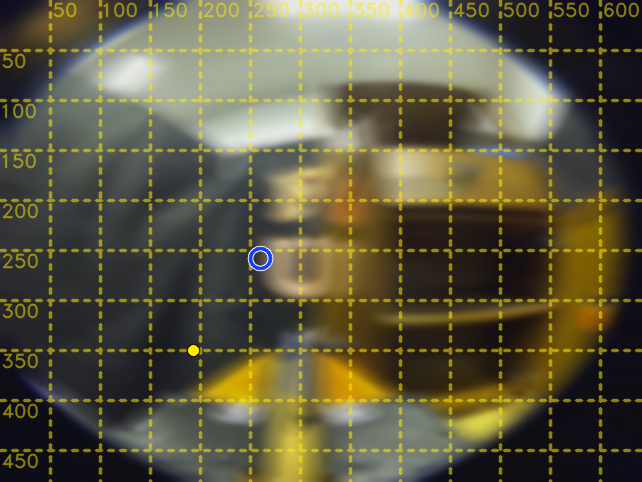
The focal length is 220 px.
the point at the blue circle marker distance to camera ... 105.1 centimetres
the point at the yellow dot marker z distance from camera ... 76.4 centimetres
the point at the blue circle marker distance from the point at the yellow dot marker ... 64.4 centimetres
